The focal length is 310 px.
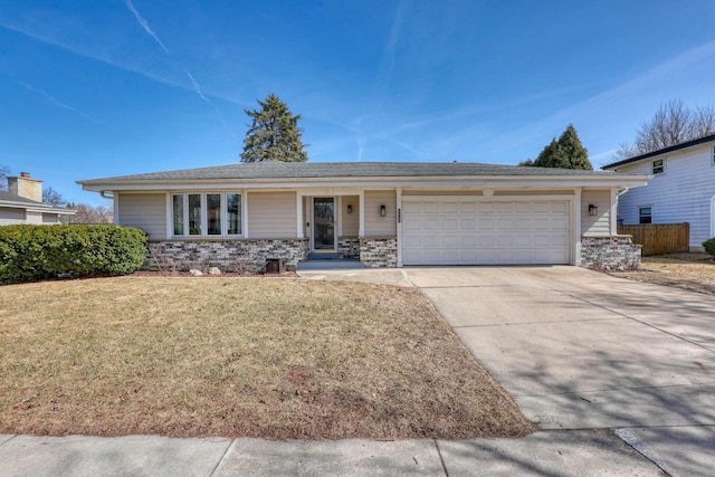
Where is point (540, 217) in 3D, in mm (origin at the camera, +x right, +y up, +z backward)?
(5975, 694, -10164)

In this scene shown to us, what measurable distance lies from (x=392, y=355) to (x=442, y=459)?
1573 mm

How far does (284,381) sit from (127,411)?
132 cm

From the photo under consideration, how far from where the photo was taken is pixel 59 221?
2111cm

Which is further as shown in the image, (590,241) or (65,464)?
(590,241)

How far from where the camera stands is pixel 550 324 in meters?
4.77

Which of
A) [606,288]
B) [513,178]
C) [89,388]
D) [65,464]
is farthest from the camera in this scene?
[513,178]

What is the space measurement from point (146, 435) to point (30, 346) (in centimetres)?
290

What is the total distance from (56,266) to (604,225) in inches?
636

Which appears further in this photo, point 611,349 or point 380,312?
point 380,312

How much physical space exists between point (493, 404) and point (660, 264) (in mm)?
13315

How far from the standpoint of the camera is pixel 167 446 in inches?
88.7

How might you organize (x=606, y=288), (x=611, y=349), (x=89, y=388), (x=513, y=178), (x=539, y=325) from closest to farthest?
(x=89, y=388) < (x=611, y=349) < (x=539, y=325) < (x=606, y=288) < (x=513, y=178)

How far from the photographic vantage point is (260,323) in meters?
4.64

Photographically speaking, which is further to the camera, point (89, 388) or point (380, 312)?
point (380, 312)

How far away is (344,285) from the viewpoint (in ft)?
23.4

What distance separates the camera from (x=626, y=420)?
8.30ft

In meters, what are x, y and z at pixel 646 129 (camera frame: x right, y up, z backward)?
(26.24, 9.95, -28.23)

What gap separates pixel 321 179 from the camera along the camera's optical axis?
963cm

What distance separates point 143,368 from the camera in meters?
3.37

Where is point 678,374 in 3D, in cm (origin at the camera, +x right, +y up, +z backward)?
(334, -142, -323)

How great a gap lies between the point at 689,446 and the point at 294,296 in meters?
5.25

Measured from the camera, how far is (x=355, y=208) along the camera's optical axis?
37.8 ft
